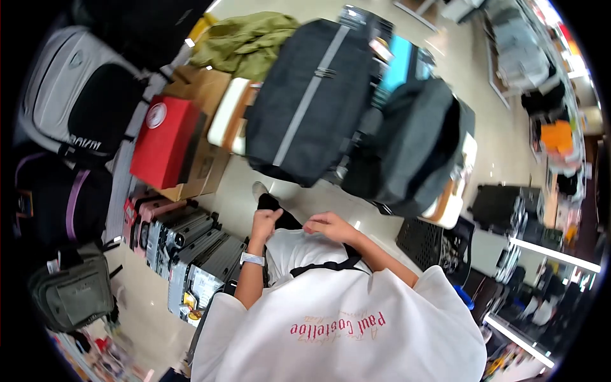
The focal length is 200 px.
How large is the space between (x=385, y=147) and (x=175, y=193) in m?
0.850

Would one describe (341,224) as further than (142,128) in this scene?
No

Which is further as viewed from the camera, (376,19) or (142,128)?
(376,19)

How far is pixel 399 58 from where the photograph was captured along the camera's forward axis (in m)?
0.710

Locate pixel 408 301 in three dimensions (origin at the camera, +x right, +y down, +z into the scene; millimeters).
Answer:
(141, 168, 224)

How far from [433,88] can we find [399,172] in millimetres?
304

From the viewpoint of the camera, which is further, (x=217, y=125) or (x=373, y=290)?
(x=217, y=125)

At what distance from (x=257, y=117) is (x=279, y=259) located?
341mm

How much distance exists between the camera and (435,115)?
0.437 m

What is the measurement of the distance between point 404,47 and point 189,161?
1.139 meters

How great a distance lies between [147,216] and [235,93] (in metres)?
0.747

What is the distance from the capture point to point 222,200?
49.22 inches

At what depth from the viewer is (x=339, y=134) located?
43.8 cm

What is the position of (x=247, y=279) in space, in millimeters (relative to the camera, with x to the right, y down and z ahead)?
(-158, 227, 422)

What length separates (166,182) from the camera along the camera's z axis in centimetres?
55.4

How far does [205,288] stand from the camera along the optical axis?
68.8 centimetres

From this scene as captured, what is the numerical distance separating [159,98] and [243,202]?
895 millimetres

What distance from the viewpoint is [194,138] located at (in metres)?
0.684

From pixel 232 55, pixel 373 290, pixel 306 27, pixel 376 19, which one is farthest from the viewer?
pixel 232 55

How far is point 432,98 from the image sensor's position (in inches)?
17.64

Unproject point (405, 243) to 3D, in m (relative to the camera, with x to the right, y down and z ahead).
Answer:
(0.660, 0.403, 1.238)

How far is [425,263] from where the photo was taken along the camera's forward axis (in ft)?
3.094

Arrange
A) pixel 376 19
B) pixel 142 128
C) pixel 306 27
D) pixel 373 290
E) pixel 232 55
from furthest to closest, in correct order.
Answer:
pixel 232 55
pixel 376 19
pixel 142 128
pixel 306 27
pixel 373 290
